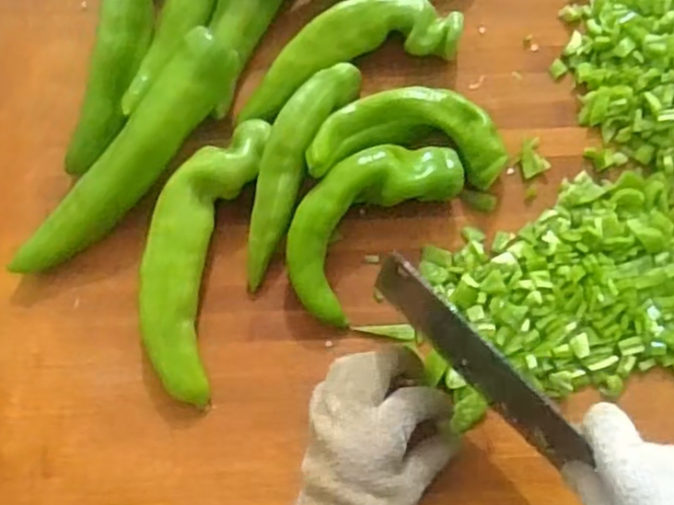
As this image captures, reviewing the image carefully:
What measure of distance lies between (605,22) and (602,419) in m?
0.31

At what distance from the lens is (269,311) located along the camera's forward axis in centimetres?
50.7

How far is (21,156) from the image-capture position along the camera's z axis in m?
0.54

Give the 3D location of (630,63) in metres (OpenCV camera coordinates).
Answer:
(0.212, -0.136, 0.511)

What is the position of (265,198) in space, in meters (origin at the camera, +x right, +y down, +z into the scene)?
(-0.048, -0.036, 0.487)

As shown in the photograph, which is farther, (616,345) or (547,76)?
(547,76)

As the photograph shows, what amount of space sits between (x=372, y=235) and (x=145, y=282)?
0.532 feet

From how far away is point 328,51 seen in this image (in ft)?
1.68

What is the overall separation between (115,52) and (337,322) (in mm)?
246

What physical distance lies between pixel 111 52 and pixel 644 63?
1.238ft

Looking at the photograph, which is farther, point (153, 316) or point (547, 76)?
point (547, 76)

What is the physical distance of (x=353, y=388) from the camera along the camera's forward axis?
43.3 centimetres

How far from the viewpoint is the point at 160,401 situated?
1.633 feet

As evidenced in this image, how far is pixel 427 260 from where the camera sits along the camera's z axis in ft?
1.65

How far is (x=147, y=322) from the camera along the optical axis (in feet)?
1.56

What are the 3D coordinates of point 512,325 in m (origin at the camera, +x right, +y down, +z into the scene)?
(0.121, 0.051, 0.479)

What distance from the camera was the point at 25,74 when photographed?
1.818 feet

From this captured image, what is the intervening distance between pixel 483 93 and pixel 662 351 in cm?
23.1

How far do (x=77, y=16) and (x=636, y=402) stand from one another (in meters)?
0.51

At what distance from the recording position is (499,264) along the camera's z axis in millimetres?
490
